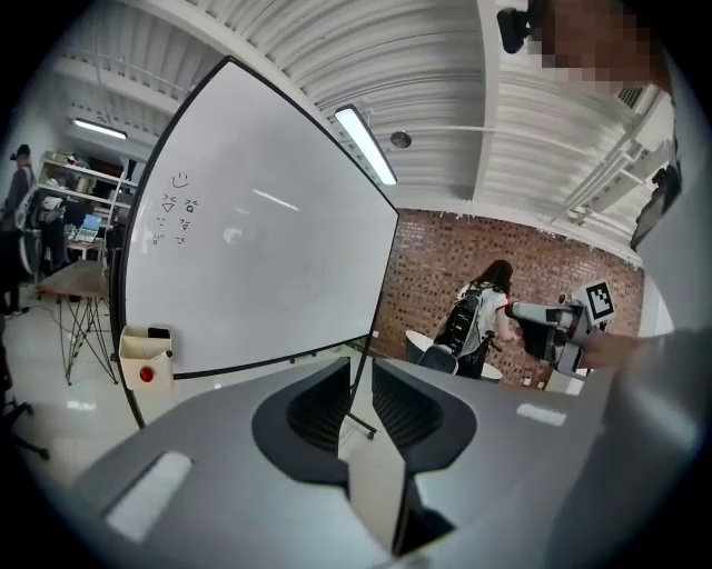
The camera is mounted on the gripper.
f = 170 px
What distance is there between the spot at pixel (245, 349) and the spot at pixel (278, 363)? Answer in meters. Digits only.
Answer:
1.5
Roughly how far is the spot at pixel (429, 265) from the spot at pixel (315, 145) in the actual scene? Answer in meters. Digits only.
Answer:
2.1
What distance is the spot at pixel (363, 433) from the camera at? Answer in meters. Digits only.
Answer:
1.2
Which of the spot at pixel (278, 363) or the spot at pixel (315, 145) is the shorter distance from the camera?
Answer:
spot at pixel (315, 145)
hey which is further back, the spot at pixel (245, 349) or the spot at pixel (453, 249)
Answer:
spot at pixel (453, 249)
